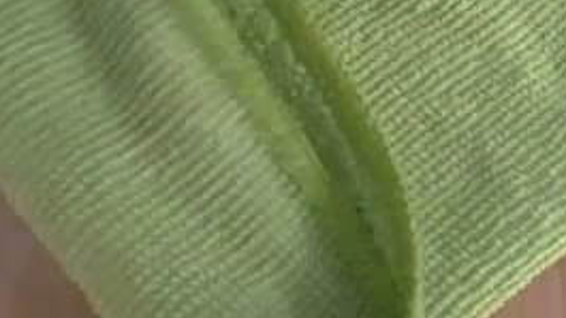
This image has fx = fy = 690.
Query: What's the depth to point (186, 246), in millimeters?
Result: 123
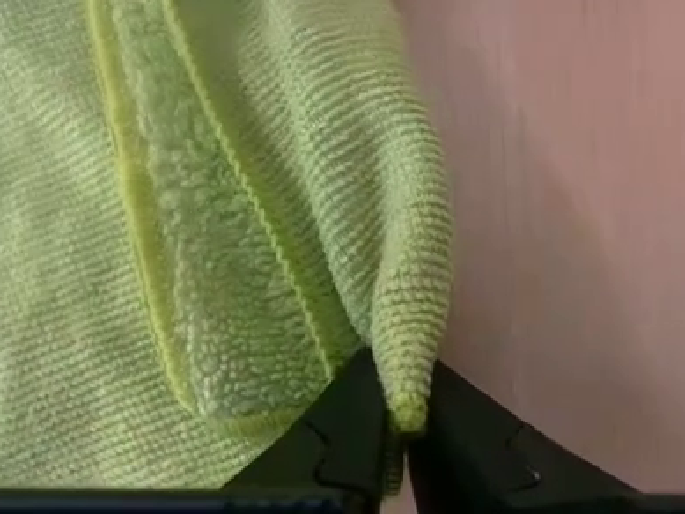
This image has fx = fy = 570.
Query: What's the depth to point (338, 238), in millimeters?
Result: 109
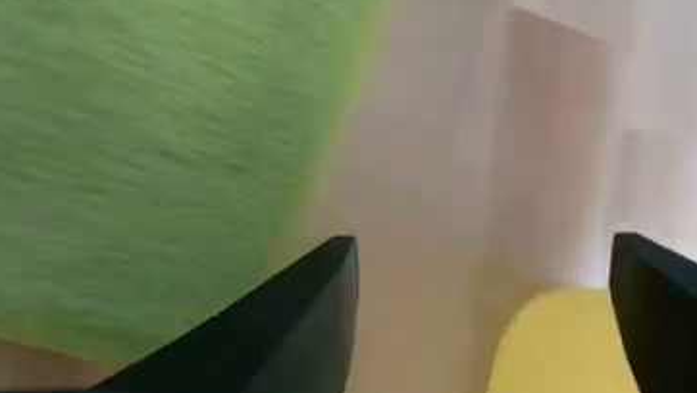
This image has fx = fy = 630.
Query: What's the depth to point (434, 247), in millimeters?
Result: 145
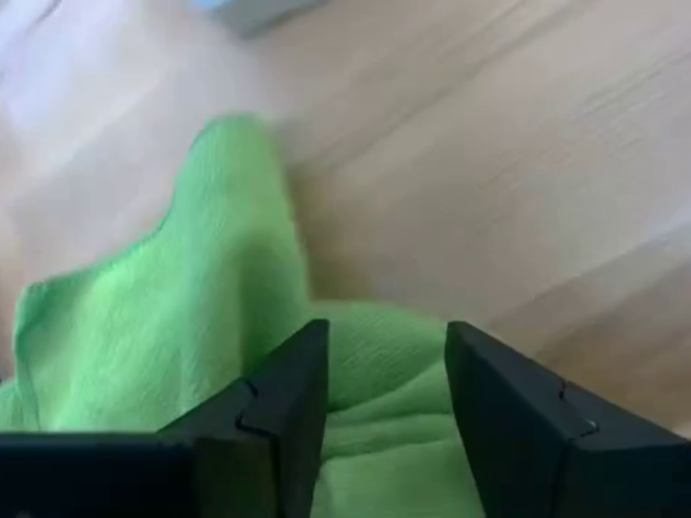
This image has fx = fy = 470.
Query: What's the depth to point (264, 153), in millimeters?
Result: 128
